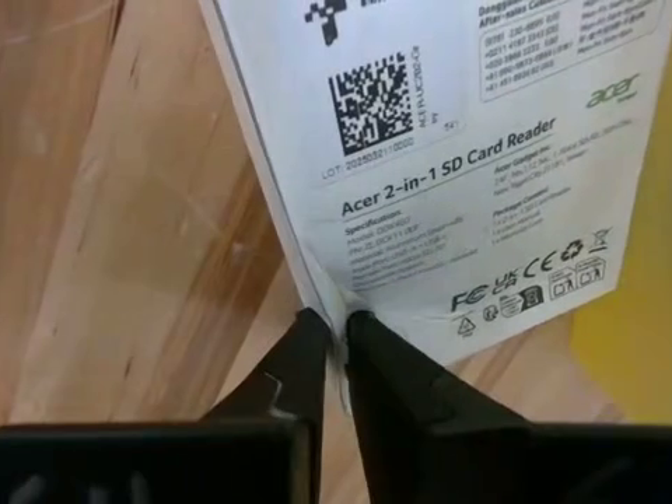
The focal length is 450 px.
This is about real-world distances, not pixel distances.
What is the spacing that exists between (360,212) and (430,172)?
17 millimetres

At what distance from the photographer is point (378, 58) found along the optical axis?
0.271 feet

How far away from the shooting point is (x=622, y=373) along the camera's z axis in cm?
14.3

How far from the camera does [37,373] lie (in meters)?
0.087

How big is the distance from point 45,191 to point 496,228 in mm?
96

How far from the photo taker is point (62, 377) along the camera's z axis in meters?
0.090

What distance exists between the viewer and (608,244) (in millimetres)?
129

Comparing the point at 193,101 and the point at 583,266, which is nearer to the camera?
the point at 193,101

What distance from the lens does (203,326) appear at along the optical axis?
9.9cm

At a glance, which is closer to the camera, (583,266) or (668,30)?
(668,30)

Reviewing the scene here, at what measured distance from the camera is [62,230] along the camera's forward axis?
0.076 metres

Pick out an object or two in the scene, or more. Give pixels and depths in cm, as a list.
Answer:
- label card (454, 156): 9.9 cm

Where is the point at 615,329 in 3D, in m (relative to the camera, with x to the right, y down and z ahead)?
(0.083, 0.023, 0.141)

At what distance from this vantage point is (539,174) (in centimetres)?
11.0

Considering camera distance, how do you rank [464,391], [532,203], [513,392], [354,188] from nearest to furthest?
[464,391] < [354,188] < [532,203] < [513,392]

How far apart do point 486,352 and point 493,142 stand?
74 millimetres

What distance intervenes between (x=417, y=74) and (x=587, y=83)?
0.043m

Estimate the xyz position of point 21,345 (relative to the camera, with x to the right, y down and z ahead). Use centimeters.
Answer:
(-6.1, 1.8, 8.3)
